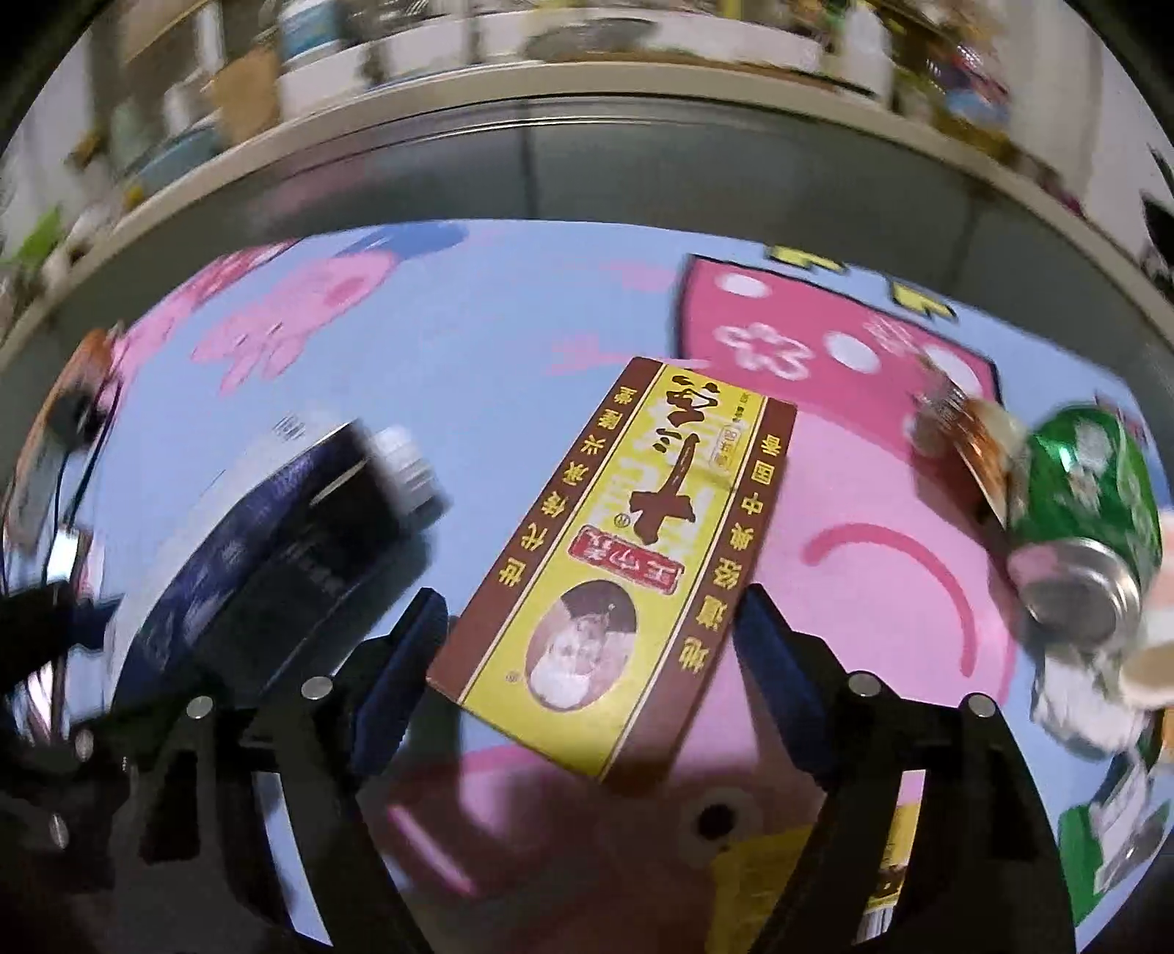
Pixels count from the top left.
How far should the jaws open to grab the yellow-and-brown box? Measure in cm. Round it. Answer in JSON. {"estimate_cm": 6}
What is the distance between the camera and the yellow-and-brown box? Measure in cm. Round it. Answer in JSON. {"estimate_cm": 11}
